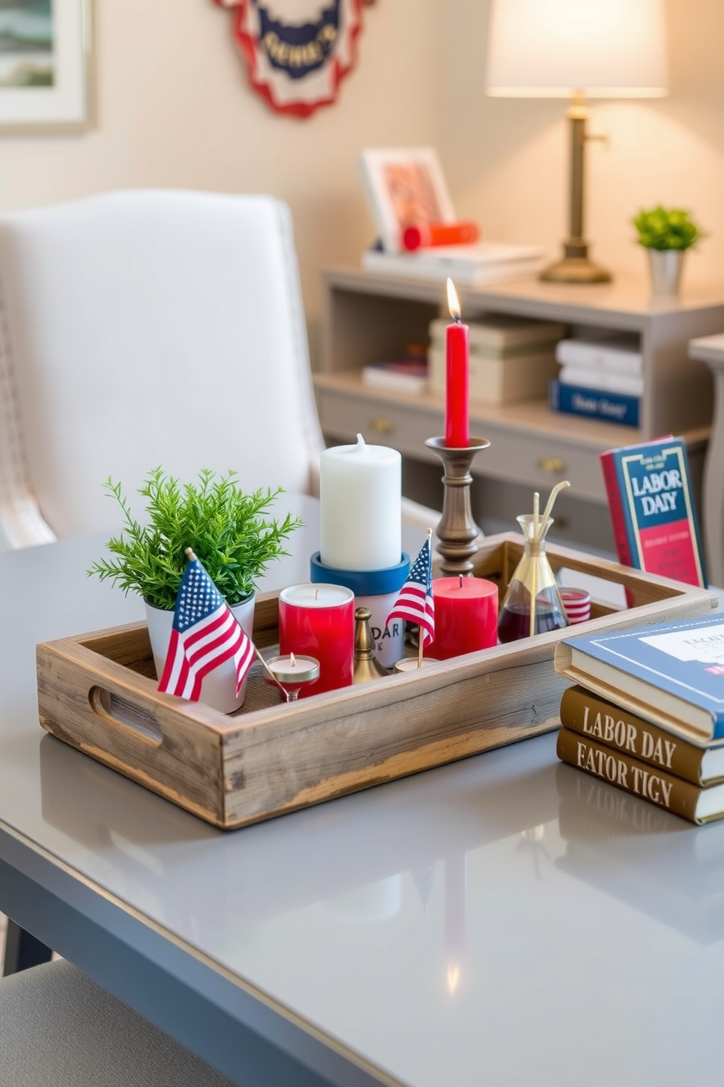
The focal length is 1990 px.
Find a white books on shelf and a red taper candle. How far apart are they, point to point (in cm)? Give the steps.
White books on shelf: at (459, 263), depth ≈ 386.8 cm
Red taper candle: at (456, 376), depth ≈ 180.3 cm
Offset across the image ≈ 40.7 cm
Depth offset = 386.8 - 180.3 = 206.5 cm
Total distance = √(offset across the image² + depth offset²) = √(40.7² + 206.5²) = 210.5 cm
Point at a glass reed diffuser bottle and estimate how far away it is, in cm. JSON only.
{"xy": [533, 579], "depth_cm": 178.1}
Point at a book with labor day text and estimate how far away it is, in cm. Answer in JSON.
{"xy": [655, 509], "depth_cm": 191.5}
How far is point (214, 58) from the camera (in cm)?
398.1
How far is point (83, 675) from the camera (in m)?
1.648
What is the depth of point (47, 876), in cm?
151.2
